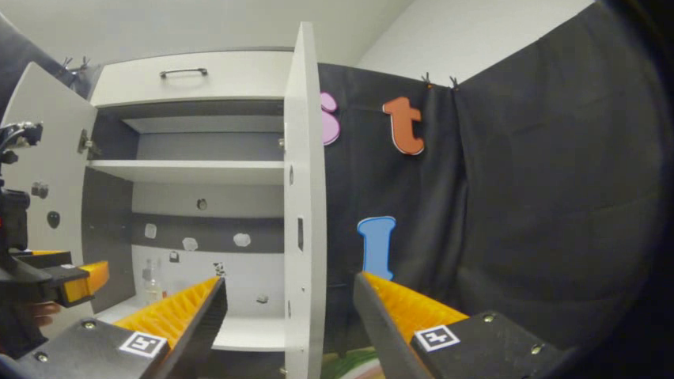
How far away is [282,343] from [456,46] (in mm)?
1769

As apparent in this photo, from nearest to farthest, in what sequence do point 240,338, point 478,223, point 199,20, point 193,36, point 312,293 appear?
1. point 312,293
2. point 240,338
3. point 478,223
4. point 199,20
5. point 193,36

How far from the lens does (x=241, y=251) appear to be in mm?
680

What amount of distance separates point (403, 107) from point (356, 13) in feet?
4.83

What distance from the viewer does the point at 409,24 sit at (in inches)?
62.99

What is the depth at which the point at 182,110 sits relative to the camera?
0.47 metres

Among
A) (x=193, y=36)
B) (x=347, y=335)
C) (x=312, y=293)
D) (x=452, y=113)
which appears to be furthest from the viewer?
(x=193, y=36)

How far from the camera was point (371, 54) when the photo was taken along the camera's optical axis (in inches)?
84.20

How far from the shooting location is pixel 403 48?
1.68m

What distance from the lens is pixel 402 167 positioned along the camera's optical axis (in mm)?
969

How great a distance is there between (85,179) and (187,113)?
303 mm

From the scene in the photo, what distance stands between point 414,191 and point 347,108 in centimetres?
45.2

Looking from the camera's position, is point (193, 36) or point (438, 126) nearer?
point (438, 126)

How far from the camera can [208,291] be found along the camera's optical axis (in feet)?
0.39

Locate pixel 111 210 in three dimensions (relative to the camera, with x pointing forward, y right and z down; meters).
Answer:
(0.444, -0.553, 0.075)

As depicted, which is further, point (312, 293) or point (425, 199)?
point (425, 199)

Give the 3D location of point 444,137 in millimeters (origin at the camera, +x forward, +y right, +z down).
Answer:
(1065, 499, -254)

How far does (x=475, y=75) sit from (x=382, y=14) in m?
1.33

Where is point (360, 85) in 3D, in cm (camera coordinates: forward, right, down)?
(96.9, 11.3, -47.9)

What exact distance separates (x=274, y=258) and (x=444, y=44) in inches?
65.29

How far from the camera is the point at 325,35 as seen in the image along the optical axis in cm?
196.6

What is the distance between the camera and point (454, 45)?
3.953 ft

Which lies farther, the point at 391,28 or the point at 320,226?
the point at 391,28
